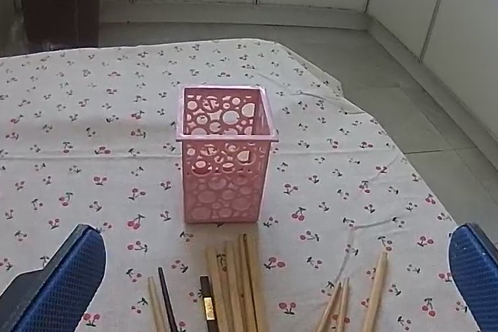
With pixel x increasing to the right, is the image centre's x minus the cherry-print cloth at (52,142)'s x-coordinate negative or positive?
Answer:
positive
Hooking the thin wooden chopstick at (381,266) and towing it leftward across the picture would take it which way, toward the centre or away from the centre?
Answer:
toward the centre
